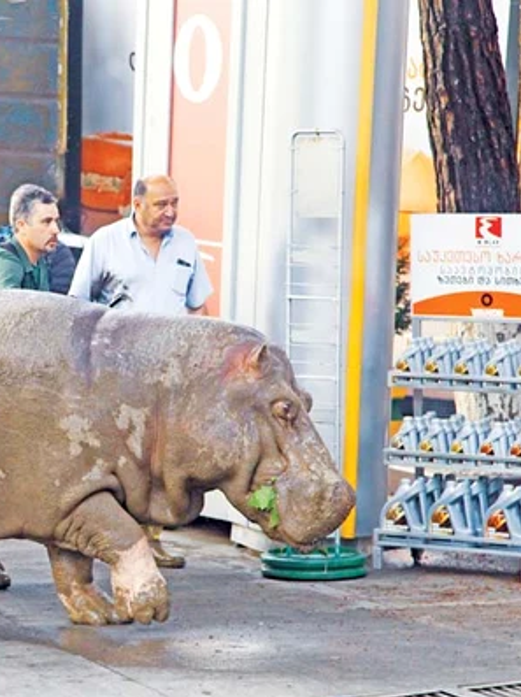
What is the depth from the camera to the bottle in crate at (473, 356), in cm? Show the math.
Edges: (480, 339), (466, 376)
Actual span across the view ≈ 19.0 cm
Span in the image = √((480 - 466)² + (376 - 339)²) = 40 px
Focal length ≈ 2250 px
Depth = focal length · actual span / span in the image = 2250 · 19.0 / 40 = 1068.8 cm
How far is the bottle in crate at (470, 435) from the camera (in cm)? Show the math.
Edges: (478, 419), (462, 455)
Actual span across the view ≈ 18.7 cm
Span in the image = √((478 - 462)² + (455 - 419)²) = 39 px
Depth = focal length · actual span / span in the image = 2250 · 18.7 / 39 = 1078.8 cm
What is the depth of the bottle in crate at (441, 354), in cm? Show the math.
Edges: (451, 337), (435, 374)
Actual span across the view ≈ 19.4 cm
Span in the image = √((451 - 435)² + (374 - 337)²) = 40 px
Depth = focal length · actual span / span in the image = 2250 · 19.4 / 40 = 1091.2 cm
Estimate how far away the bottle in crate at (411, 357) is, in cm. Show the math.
Edges: (421, 336), (405, 373)
Actual span across the view ≈ 19.2 cm
Span in the image = √((421 - 405)² + (373 - 336)²) = 40 px
Depth = focal length · actual span / span in the image = 2250 · 19.2 / 40 = 1080.0 cm
